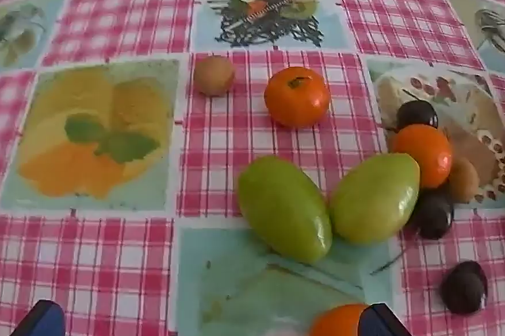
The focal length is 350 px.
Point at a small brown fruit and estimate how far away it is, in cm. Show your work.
Location: (213, 74)
Opposite edges: (192, 75), (234, 75)
Size in pixels = 234 − 192 = 42 px
True size ≈ 2.6 cm
Depth = focal length × true size / size in pixels = 350 × 2.6 / 42 = 21.7 cm
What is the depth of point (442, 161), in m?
0.160
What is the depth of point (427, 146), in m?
0.162
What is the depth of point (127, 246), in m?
0.189
